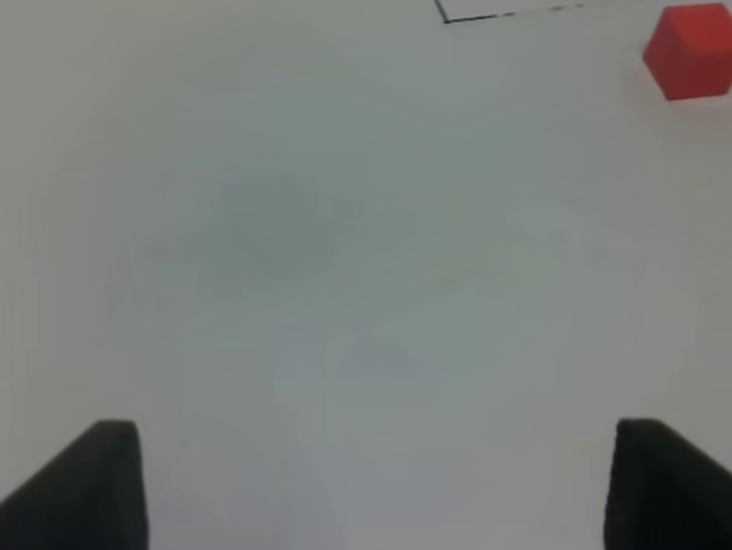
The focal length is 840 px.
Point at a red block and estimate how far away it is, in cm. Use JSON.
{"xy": [696, 51], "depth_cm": 46.9}
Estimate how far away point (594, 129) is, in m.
0.48
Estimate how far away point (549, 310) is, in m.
0.41
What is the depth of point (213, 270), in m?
0.41
